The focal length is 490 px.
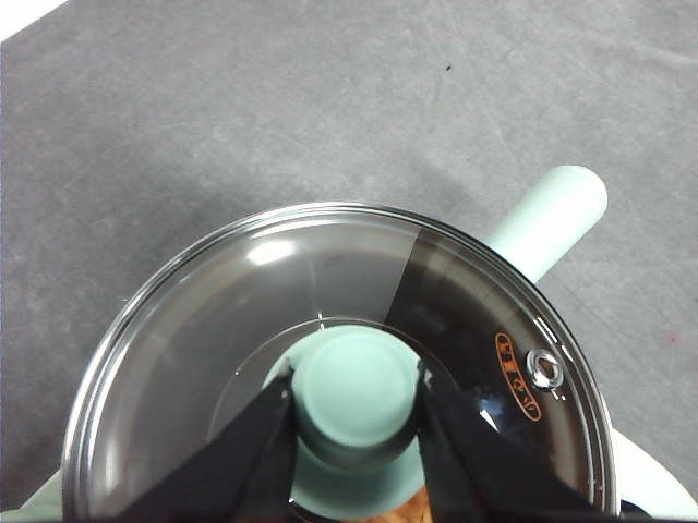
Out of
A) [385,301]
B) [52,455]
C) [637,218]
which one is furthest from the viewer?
[637,218]

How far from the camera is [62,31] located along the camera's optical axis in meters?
0.408

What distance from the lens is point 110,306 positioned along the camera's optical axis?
0.313 meters

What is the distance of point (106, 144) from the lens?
0.363m

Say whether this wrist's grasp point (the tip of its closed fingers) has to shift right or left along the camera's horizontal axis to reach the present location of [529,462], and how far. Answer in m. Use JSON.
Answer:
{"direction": "right", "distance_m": 0.026}

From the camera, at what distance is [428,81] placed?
1.322ft

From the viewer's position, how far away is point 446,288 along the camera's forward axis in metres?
0.175

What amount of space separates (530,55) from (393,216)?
0.314m

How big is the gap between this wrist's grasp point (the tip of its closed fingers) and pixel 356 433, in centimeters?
2.0

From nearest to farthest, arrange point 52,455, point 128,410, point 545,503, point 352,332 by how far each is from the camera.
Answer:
point 545,503 < point 352,332 < point 128,410 < point 52,455

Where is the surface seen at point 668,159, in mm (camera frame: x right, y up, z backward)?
(237, 78, -381)

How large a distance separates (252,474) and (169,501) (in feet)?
0.049

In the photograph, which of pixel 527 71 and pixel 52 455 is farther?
pixel 527 71

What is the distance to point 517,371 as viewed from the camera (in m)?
0.161

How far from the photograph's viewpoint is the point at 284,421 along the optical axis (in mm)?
99

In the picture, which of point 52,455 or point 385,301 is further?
point 52,455

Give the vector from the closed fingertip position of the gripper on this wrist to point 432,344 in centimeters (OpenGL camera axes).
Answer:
(2.5, 0.1, -5.0)

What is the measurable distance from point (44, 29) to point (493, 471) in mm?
488

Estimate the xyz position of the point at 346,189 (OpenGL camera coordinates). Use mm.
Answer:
(-8, 53, -357)

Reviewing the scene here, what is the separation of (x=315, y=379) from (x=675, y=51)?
18.74 inches

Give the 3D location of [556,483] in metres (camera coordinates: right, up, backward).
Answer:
(0.029, -0.032, -0.073)

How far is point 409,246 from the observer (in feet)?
0.595

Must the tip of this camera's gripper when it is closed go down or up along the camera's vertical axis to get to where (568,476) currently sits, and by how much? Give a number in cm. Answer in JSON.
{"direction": "down", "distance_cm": 3.5}

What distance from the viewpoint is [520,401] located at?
0.159 m

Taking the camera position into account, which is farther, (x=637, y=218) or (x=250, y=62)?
(x=250, y=62)

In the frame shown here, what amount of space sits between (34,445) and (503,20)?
1.535 feet

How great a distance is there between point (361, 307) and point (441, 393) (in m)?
0.083
